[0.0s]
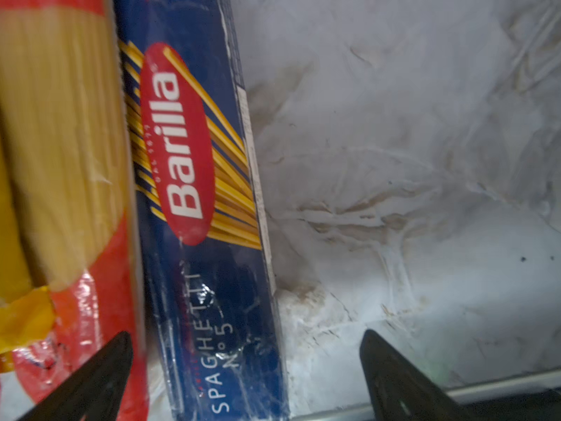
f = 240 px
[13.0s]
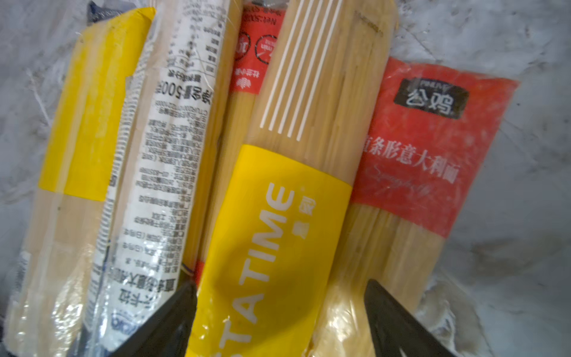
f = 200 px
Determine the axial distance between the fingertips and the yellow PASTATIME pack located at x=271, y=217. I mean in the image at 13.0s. 29 millimetres
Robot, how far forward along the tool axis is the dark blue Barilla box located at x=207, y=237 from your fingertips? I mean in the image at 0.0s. 29 millimetres
